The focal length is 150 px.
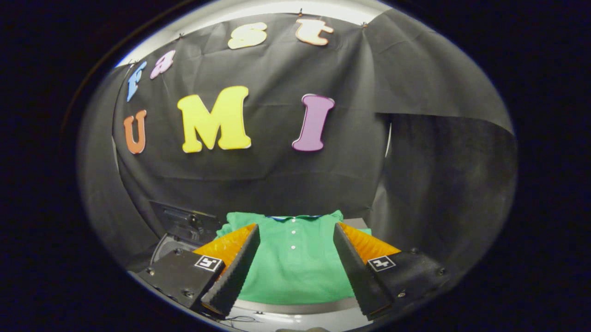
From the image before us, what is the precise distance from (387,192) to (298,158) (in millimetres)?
482

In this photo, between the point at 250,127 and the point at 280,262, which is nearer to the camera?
the point at 280,262

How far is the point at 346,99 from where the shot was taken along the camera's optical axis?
1.968 ft

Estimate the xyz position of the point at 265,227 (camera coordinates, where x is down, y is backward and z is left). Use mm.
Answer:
(166, -364, 87)

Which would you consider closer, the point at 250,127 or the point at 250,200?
the point at 250,127

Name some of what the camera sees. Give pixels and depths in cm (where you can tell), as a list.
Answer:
- pale tabletop (295,308)
- green polo shirt (295,267): 24.3 cm

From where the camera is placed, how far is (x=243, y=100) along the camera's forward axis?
1.739ft

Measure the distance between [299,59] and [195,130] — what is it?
0.586 metres

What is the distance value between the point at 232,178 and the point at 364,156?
2.137 feet

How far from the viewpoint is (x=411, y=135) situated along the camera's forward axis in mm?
452

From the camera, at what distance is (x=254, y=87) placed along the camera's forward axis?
1.693 feet

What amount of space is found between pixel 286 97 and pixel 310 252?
24.74 inches

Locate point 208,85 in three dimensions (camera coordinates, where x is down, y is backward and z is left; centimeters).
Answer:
(-43.4, -47.0, 39.5)

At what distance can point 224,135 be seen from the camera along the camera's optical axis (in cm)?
58.5

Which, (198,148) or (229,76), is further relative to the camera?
(198,148)

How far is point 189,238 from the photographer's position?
427 mm

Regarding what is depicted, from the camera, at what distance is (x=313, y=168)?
2.513 ft

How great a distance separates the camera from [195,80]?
0.440 meters
